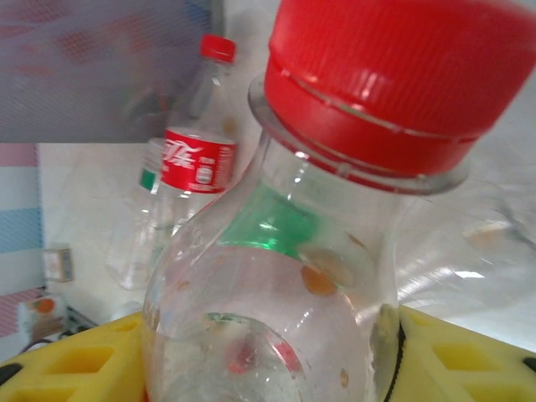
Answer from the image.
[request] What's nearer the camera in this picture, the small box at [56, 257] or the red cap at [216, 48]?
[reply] red cap
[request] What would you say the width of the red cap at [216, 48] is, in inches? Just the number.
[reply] 0.7
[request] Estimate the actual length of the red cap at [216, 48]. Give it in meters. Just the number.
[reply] 0.028
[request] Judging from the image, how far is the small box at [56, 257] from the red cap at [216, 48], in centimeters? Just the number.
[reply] 50.0
